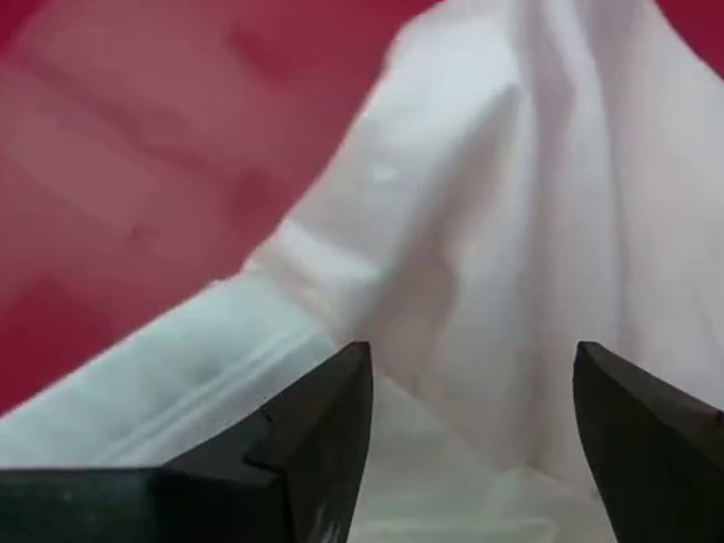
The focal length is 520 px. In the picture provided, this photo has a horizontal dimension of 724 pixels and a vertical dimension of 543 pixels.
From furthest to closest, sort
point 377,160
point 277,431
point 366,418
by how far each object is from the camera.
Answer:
point 377,160, point 366,418, point 277,431

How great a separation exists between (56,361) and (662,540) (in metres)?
0.160

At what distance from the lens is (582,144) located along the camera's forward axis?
5.66 inches

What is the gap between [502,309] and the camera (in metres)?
0.133

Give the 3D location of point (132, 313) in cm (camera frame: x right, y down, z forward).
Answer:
(-6.7, 1.2, 16.1)

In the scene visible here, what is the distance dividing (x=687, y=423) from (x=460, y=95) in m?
0.099

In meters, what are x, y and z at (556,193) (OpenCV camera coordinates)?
(0.055, -0.022, 0.142)

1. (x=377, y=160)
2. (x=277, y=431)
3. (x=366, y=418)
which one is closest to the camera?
(x=277, y=431)

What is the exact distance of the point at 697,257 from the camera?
0.469ft

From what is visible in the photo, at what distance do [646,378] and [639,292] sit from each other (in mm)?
73

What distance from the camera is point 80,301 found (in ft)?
0.535

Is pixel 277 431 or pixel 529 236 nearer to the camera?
pixel 277 431

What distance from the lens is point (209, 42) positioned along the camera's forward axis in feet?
0.572

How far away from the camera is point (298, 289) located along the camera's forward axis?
124mm

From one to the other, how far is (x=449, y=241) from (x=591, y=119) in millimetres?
58

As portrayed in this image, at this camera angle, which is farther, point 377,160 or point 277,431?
point 377,160

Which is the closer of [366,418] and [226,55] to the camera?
[366,418]

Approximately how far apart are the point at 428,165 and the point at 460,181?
0.010 meters

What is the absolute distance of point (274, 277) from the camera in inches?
4.92

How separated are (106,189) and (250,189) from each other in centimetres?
4.5

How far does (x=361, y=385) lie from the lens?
0.089m

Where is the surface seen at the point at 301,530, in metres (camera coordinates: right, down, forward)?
(-0.007, 0.031, 0.063)

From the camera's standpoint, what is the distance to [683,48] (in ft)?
0.518
